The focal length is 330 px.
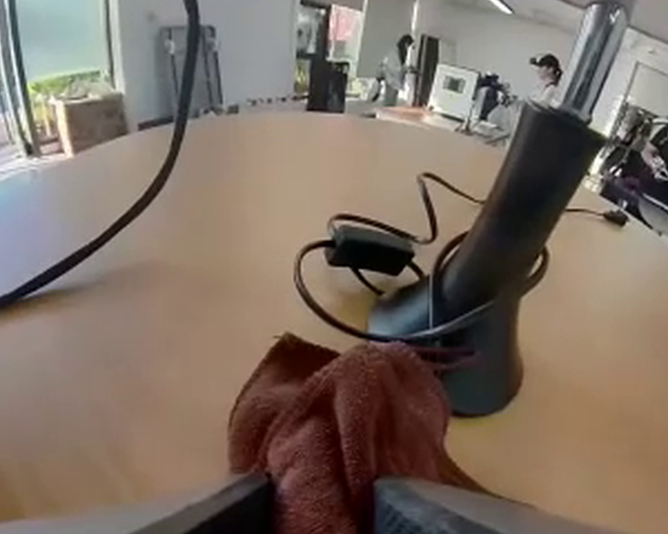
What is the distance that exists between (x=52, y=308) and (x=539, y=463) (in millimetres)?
303

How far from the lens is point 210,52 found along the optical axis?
3249mm

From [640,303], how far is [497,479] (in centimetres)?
29.3

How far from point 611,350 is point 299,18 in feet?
16.05

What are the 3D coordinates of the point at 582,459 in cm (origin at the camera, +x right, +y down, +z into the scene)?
(13.3, 9.7, 13.5)

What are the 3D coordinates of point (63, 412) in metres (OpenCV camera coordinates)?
(-0.133, 0.067, 0.127)

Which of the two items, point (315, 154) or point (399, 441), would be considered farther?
point (315, 154)

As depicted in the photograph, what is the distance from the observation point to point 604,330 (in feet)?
0.76

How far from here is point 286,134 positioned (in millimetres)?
554

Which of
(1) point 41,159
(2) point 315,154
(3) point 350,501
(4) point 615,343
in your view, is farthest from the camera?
(1) point 41,159

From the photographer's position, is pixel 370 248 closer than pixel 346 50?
Yes

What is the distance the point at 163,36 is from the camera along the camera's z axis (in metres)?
2.83

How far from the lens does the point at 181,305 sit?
198 millimetres

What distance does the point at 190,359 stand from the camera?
16.5 centimetres

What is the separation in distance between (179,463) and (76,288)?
0.517 ft

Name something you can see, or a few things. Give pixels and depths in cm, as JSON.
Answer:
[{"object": "cloth", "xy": [335, 446], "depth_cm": 9.2}]

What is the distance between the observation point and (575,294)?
0.27 metres

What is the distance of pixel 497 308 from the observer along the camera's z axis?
153mm
